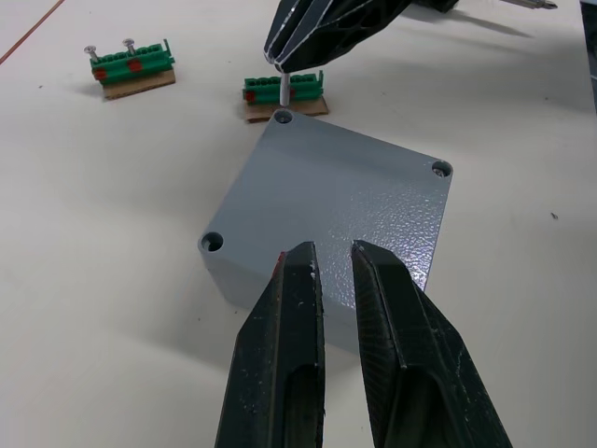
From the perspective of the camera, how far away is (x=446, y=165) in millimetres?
146

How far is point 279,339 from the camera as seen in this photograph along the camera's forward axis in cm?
6.1

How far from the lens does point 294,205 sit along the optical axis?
0.437 feet

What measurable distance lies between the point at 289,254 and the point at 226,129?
0.154 meters

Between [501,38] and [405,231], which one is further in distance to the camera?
[501,38]

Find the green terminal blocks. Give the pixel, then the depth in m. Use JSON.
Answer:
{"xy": [132, 70], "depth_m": 0.220}

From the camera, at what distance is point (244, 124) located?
22.2cm

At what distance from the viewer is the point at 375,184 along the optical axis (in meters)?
0.140

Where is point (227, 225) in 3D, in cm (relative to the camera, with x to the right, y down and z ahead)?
(-2.5, 0.1, 12.8)

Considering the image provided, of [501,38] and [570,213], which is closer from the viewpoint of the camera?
[570,213]

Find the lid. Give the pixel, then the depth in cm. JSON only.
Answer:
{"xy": [345, 200], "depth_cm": 13.6}

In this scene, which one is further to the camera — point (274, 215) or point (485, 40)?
point (485, 40)

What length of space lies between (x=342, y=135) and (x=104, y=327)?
0.434 feet

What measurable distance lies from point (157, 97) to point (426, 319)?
0.719ft

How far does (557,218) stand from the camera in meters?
0.203

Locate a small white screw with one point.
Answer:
(283, 90)

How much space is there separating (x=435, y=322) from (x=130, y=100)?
0.226 meters

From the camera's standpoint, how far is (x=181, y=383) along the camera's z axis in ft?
0.495

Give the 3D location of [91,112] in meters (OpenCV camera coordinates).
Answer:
(-0.126, -0.067, 0.220)

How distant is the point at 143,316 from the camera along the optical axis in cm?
16.3
